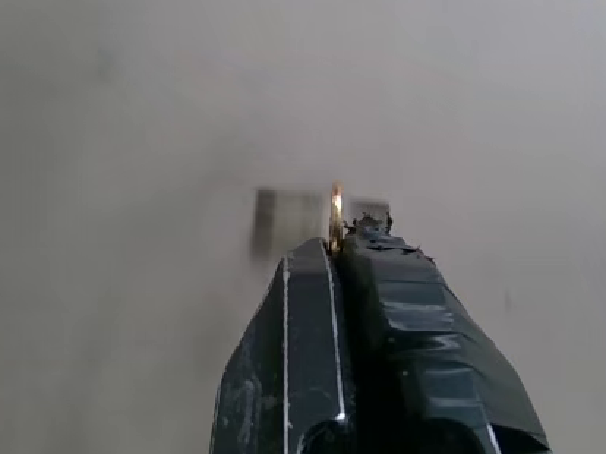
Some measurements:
Prompt: Estimate the camera's range to the spot at column 248, row 155. Measure in cm.
Response: 14.9 cm.

Prompt: Estimate the camera's range to the spot at column 94, row 60. Measure in cm.
Response: 15.2 cm.

Prompt: Estimate the camera's range to the spot at column 210, row 126. Measure in cm.
Response: 15.0 cm.

Prompt: Estimate the camera's range to the spot at column 589, row 232. Measure in cm.
Response: 15.6 cm.

Prompt: Estimate the camera's range to the spot at column 120, row 274. Measure in cm.
Response: 13.0 cm.

Prompt: Estimate the camera's range to the spot at column 208, row 167. Measure in cm.
Response: 14.5 cm.

Prompt: Camera-to-spot at column 391, row 277 range? Measure in cm.
Response: 7.4 cm.

